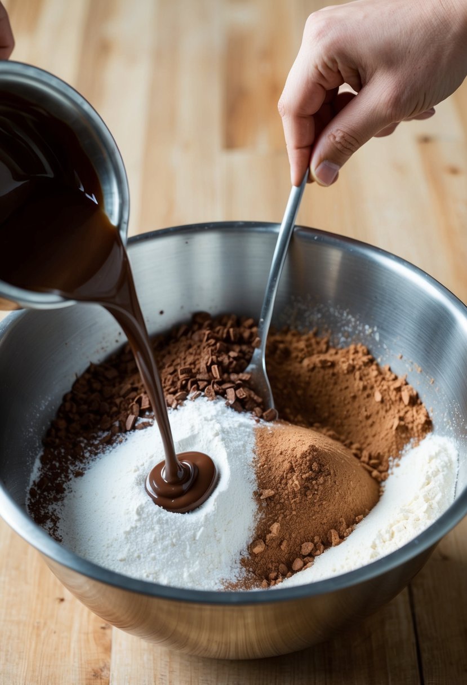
Report the depth value at the metal spoon.
[a] 66.4 cm
[b] 43.5 cm
[c] 101.6 cm
[d] 155.3 cm
Answer: a
